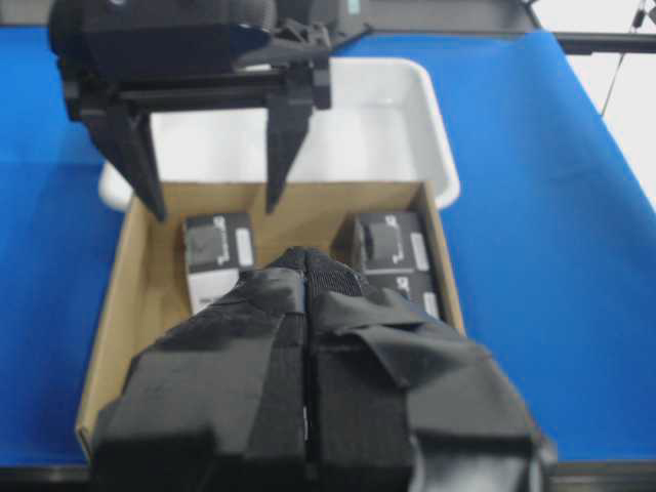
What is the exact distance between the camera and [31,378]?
44.6cm

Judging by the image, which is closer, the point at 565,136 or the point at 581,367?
the point at 581,367

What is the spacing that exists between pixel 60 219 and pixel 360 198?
25.7cm

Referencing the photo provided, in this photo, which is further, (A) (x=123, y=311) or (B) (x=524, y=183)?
(B) (x=524, y=183)

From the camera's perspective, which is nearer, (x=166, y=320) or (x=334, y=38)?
(x=166, y=320)

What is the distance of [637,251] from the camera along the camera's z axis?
55.0 cm

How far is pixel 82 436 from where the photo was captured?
1.125 ft

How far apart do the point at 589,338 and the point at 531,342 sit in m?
0.046

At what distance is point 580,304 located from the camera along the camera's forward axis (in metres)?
0.508

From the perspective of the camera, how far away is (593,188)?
1.988 feet

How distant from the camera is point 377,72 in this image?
2.185 feet

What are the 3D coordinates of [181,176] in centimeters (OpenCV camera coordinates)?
(-12.3, -6.0, 59.7)

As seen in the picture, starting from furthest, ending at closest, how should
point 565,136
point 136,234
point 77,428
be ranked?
point 565,136
point 136,234
point 77,428

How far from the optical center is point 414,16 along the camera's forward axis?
0.831 meters

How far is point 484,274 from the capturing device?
1.729 feet

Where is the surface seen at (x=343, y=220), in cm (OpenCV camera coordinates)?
(2.2, -1.7, 51.6)

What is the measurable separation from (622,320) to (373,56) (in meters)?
0.409

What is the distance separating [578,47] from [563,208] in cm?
34.2

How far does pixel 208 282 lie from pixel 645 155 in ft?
1.582

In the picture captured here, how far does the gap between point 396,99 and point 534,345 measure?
1.033ft

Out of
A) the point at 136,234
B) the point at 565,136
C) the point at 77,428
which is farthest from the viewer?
the point at 565,136

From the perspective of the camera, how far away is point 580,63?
2.625 ft

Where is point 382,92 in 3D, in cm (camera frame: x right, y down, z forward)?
(7.0, -15.6, 68.1)
